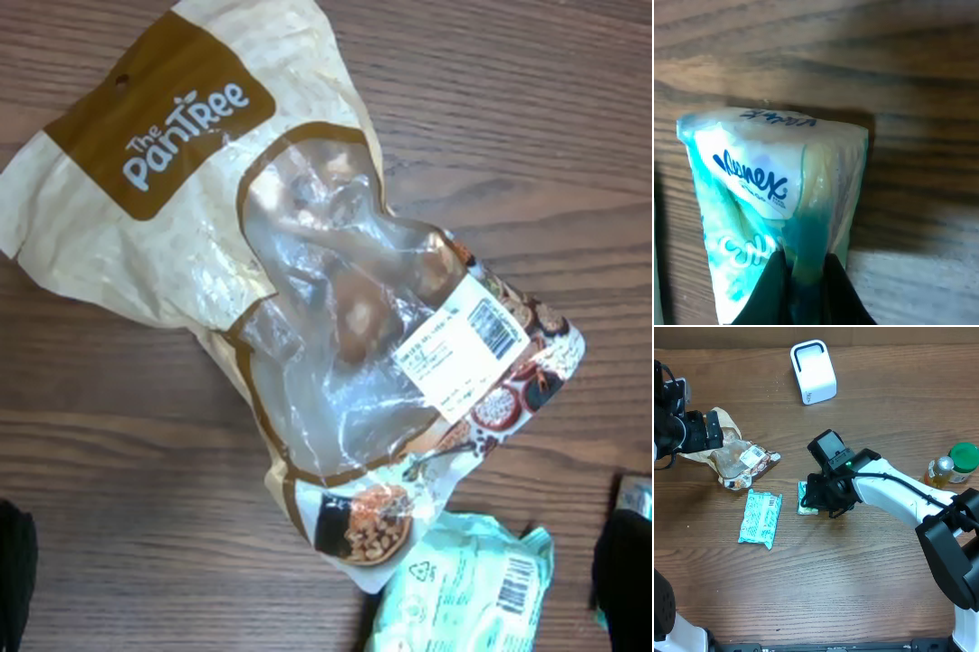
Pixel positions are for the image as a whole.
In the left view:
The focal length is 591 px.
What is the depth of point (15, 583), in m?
0.096
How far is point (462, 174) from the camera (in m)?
0.266
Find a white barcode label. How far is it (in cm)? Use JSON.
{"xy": [460, 344], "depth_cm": 23.1}
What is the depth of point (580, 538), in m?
0.291
